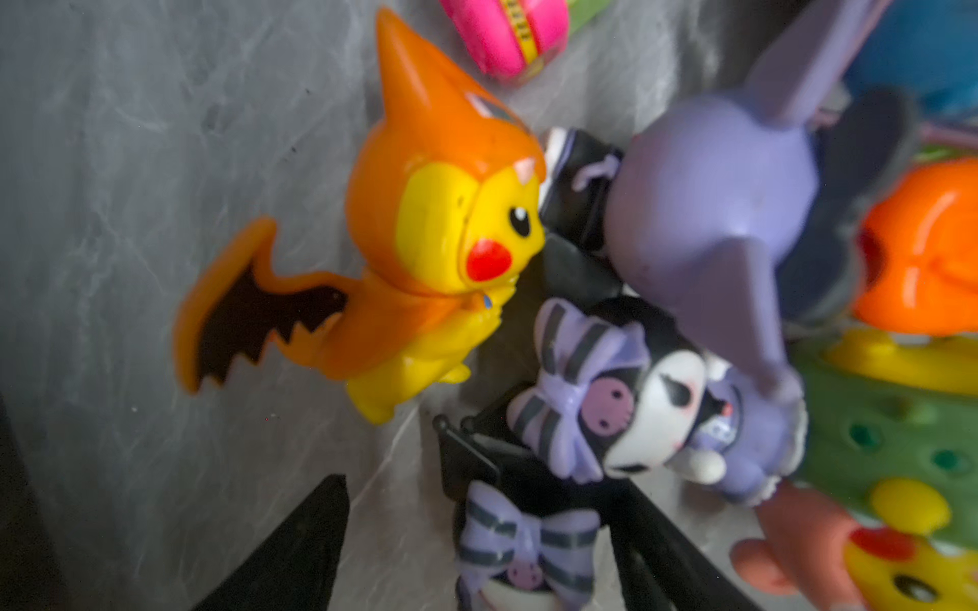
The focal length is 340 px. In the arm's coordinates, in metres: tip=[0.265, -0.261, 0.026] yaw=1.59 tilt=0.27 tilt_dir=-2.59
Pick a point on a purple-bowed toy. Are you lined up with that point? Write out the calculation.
Purple-bowed toy: pixel (527, 539)
Going straight down, the gripper lands at: (479, 493)
Gap right in the image ~ 0.013 m
Gap up in the image ~ 0.005 m (measured parallel to the ground, though from here the point appears below the landing spot)
Image right, in the arm's axes = (cos(yaw), sin(yaw)) = (cos(1.59), sin(1.59)) = (-0.019, 1.000)
Image up, in the arm's axes = (-sin(yaw), cos(yaw)) = (-1.000, -0.019)
Move = gap right * image right + gap up * image up = 0.013 * (-0.019, 1.000) + 0.005 * (-1.000, -0.019) = (-0.005, 0.013) m
Goal = tip + move = (0.265, -0.261) + (-0.005, 0.013) = (0.260, -0.248) m
Distance to move = sqrt((-0.005)**2 + 0.013**2) = 0.014 m
Lined up (within 0.02 m)? 0.014 < 0.02, so yes
